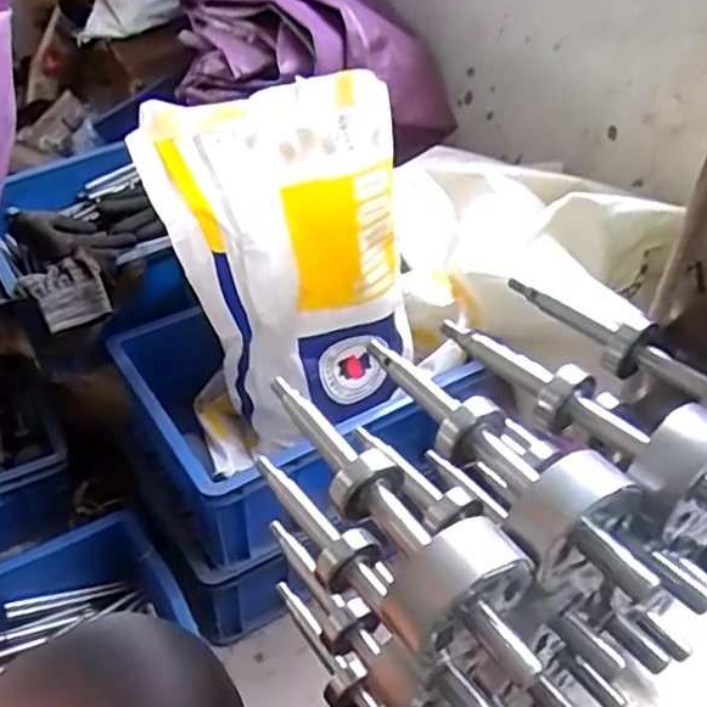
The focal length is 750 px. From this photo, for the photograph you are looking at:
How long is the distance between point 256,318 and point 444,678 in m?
0.579

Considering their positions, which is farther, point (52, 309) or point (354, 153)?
point (52, 309)

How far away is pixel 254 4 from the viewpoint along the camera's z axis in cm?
105.4

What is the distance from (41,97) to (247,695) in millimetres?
1119

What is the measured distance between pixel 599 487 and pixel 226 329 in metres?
0.645

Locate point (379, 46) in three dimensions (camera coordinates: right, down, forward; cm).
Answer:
(3.4, -42.6, 106.3)

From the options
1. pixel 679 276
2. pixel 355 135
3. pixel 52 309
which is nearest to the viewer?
pixel 679 276

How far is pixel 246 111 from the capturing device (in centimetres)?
74.8

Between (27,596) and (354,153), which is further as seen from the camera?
(27,596)

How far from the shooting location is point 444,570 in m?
0.250

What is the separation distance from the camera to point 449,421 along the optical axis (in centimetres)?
31.9

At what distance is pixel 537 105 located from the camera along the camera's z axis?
45.19 inches

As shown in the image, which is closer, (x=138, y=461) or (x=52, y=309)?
(x=52, y=309)

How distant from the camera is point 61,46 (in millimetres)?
1266

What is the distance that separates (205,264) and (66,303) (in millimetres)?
155

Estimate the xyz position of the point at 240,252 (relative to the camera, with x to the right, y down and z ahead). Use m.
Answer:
(-0.118, -0.105, 0.778)

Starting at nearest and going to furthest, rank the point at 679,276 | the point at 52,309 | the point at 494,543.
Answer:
the point at 494,543 < the point at 679,276 < the point at 52,309

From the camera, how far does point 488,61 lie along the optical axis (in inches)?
46.12

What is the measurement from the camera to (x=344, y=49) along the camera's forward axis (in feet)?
3.275

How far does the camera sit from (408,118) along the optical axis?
113.6 centimetres

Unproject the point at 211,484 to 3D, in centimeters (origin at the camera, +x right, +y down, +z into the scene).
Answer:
(-14.0, 12.9, 73.0)

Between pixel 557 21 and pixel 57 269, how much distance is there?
73.3 centimetres

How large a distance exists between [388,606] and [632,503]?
10.2 centimetres
